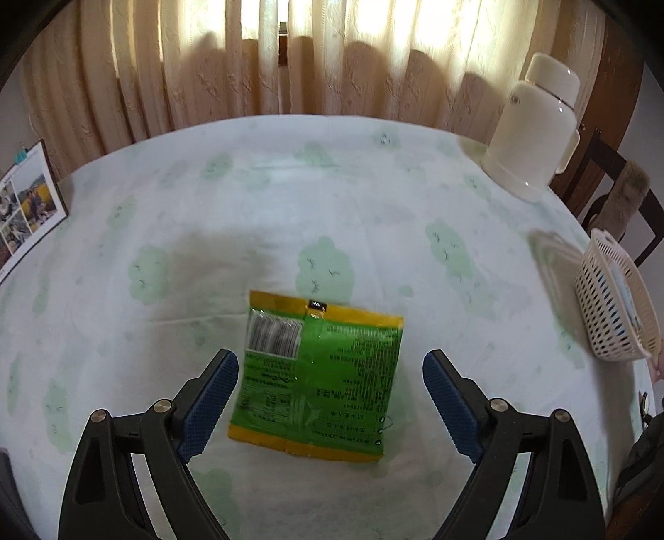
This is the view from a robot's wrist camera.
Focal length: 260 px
What is the depth value of point 182,101?
[a] 124 mm
[b] 198 mm
[c] 318 mm
[d] 510 mm
[d]

Point 389,496 and point 165,131: which one is nearer to the camera?
[a] point 389,496
[b] point 165,131
[a]

Is point 194,139 nearer the camera than point 165,118 is?
[a] No
[b] Yes
[b]

What's the distance to point 136,330 from the camera position?
[a] 38 mm
[b] 95 mm
[c] 150 mm
[d] 61 mm
[c]

If I'm looking through this camera, how far away is point 232,303?
[a] 272 mm
[b] 172 mm
[b]

